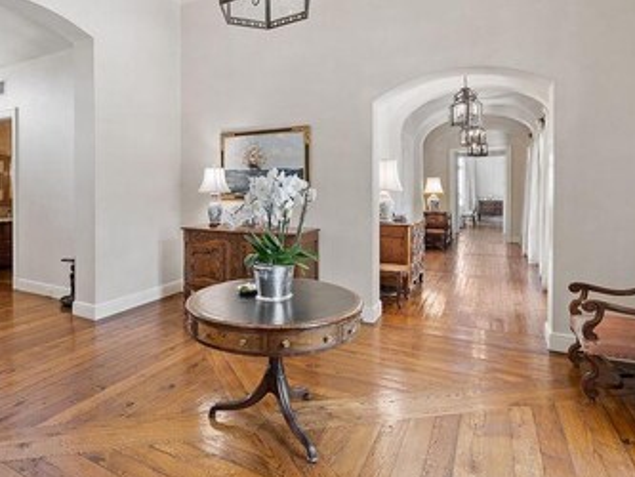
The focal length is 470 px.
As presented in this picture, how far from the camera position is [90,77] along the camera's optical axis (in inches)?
163

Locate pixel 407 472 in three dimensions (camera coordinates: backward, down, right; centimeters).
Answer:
(-239, 104, 37)

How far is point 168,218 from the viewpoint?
5.35 meters

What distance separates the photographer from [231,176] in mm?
5108

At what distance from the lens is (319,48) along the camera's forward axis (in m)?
4.65

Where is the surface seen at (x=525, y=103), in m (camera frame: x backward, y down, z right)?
(-8.54, -2.31, 3.35)

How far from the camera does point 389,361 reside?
3.77 metres

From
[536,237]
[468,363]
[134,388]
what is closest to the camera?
[134,388]

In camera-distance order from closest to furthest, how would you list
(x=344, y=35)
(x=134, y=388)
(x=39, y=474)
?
1. (x=39, y=474)
2. (x=134, y=388)
3. (x=344, y=35)

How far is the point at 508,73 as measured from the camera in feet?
13.6

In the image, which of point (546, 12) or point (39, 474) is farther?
point (546, 12)

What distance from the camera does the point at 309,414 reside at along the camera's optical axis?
9.35 feet

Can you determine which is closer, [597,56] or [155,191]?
[597,56]

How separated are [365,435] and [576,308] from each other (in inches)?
71.4

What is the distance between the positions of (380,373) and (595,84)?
2688 mm

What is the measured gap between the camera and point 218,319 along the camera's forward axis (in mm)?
2158

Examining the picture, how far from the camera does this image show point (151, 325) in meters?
4.28

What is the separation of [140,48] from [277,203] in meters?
3.43

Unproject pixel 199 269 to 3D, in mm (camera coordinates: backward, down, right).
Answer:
(-4779, 309, -1250)

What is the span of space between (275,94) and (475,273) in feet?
14.5

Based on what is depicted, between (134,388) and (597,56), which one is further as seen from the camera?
(597,56)

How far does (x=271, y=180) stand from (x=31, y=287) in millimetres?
4552

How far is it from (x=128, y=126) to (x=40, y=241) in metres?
2.00
